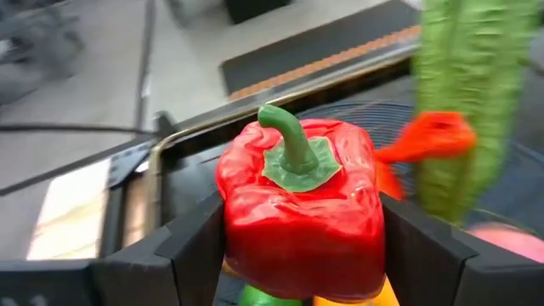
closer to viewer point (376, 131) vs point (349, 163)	Point (349, 163).
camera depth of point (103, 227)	12.8 inches.
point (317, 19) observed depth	84.8 inches.
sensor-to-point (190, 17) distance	107.4 inches.
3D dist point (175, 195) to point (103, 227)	3.5 inches.
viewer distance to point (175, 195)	13.7 inches.
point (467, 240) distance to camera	2.6 inches.
